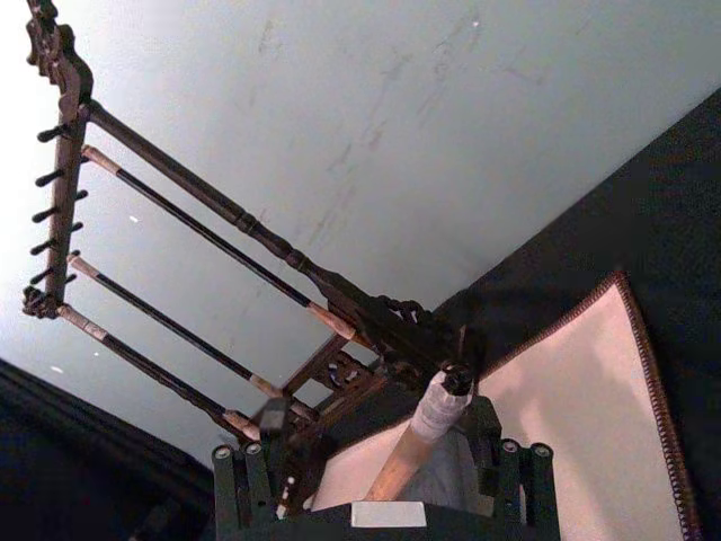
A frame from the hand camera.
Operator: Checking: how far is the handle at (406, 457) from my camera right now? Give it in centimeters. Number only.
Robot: 18.2
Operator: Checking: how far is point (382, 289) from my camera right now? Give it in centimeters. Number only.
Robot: 51.0
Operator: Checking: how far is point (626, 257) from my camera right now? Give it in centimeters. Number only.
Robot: 26.3
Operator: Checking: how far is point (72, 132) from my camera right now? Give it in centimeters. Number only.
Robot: 29.3
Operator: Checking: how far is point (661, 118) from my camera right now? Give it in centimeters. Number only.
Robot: 31.4
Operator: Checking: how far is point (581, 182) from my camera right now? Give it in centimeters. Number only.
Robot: 36.0
